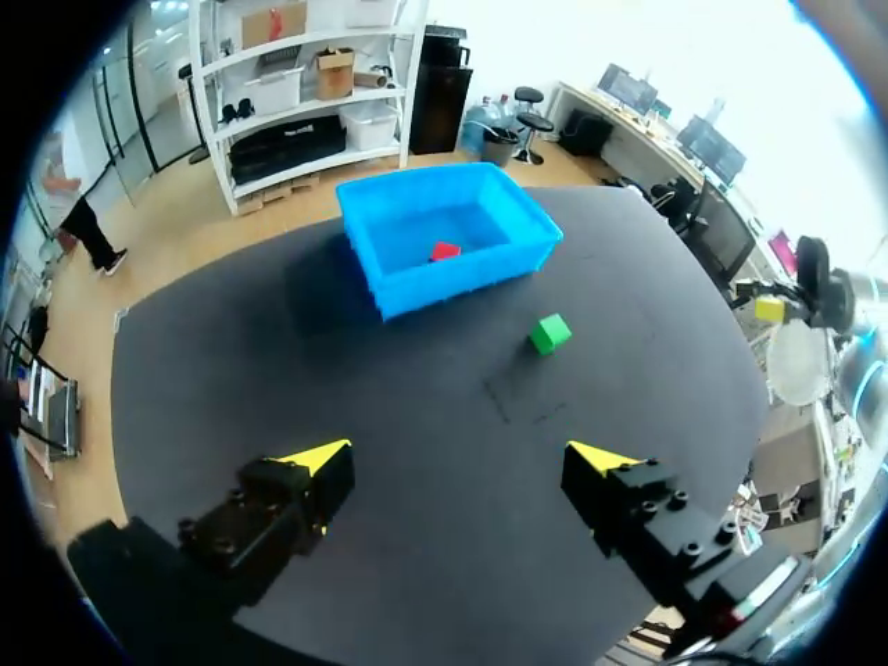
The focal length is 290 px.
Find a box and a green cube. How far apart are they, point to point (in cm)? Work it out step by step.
Box: at (444, 286), depth ≈ 29.7 cm
Green cube: at (551, 333), depth ≈ 29.5 cm
Difference in the image plane ≈ 12.2 cm
Depth difference = 29.7 - 29.5 = 0.2 cm
Straight-line distance = √(difference in the image plane² + depth difference²) = √(12.2² + 0.2²) = 12.2 cm
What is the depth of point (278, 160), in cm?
116.7
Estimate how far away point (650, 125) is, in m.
1.557
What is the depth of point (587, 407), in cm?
29.6
